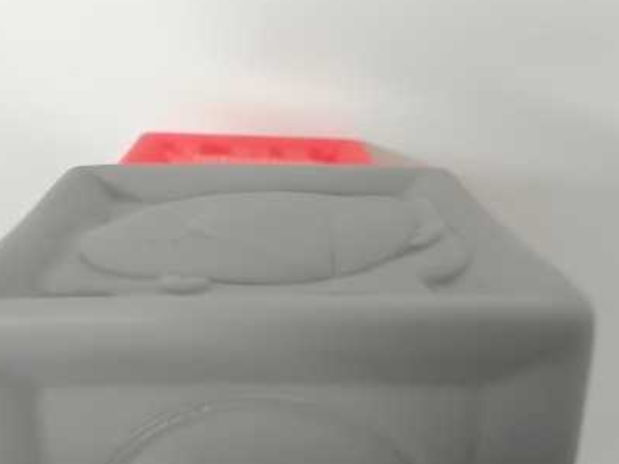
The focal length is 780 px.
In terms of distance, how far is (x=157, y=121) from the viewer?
0.186 metres

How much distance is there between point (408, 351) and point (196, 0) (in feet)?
0.412

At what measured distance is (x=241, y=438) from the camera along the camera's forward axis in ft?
0.250

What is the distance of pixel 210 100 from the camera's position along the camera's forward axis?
0.185m

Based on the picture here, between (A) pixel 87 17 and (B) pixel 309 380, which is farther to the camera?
(A) pixel 87 17

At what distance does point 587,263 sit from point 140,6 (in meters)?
0.125

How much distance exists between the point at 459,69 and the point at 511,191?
3.3 centimetres

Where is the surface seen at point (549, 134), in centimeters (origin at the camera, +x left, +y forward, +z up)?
(-5.7, 19.2, 2.3)

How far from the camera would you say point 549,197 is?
19.6 cm

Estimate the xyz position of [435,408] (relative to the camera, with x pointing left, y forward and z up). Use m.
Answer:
(-0.012, 0.078, -0.017)

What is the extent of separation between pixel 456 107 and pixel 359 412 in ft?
0.410

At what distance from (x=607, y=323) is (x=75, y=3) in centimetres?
15.3

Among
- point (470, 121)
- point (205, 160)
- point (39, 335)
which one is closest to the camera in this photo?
point (39, 335)

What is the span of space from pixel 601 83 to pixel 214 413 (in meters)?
0.147

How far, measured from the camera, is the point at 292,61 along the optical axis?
18.3cm

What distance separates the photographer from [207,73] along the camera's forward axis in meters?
0.183

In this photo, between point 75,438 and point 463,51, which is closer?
point 75,438

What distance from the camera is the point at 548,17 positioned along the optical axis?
0.603ft

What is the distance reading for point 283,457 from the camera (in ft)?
0.253

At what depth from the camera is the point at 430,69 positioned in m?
0.186

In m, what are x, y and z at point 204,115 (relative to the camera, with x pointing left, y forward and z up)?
(0.025, 0.186, 0.028)

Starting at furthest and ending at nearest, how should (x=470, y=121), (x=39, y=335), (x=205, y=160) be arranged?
(x=470, y=121) → (x=205, y=160) → (x=39, y=335)
